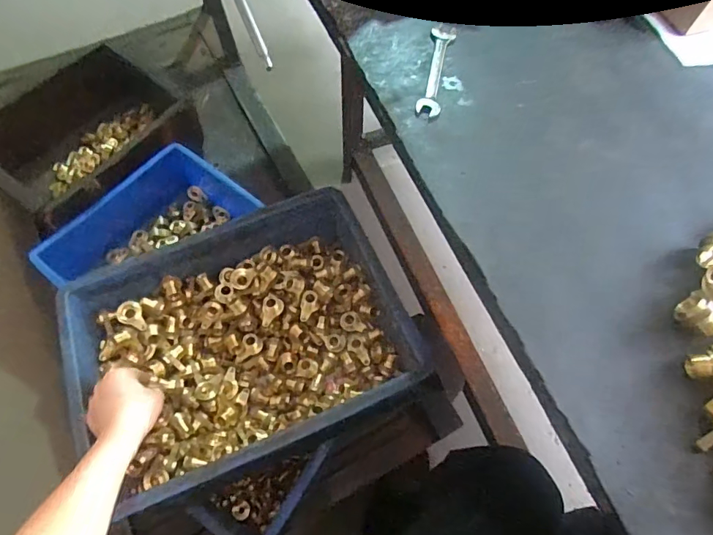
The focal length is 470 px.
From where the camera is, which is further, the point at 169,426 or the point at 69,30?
the point at 69,30

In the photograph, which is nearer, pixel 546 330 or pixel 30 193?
pixel 546 330

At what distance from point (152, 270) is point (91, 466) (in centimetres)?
28.7

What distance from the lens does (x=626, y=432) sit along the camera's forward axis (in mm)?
377

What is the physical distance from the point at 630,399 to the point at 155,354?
1.887 feet

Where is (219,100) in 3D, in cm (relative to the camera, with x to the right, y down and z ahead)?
(-32.3, -39.3, 111.4)

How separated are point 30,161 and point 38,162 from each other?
1.5 centimetres

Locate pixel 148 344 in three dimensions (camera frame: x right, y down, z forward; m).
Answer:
(-0.282, 0.105, 0.639)

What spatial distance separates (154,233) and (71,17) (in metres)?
1.759

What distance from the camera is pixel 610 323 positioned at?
409 mm

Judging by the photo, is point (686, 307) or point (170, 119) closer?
point (686, 307)

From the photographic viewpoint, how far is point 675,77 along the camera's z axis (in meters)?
0.556

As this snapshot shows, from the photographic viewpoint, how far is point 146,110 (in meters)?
1.076

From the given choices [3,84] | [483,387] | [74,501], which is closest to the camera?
[74,501]

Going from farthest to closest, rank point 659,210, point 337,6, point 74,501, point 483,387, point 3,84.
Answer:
point 3,84 > point 483,387 > point 337,6 > point 659,210 > point 74,501

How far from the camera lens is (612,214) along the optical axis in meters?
0.479

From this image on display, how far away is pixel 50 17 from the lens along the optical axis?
210.5cm

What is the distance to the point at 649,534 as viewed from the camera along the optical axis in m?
0.343

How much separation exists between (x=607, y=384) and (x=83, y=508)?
0.456 meters

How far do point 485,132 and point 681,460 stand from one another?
0.363 meters

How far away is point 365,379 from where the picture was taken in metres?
0.661

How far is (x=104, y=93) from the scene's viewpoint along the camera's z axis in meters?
1.041

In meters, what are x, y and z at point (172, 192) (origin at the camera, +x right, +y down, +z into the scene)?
(-0.397, -0.162, 1.016)
